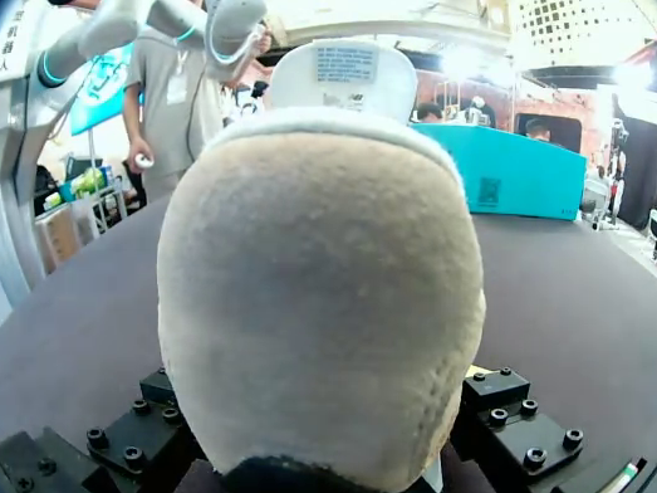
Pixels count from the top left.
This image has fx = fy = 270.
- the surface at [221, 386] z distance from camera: 4.3 centimetres
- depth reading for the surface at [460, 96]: 477.6 centimetres
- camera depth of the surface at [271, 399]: 4.2 centimetres
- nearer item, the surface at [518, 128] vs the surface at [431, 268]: The surface at [431, 268]
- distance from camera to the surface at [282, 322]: 4.3 centimetres
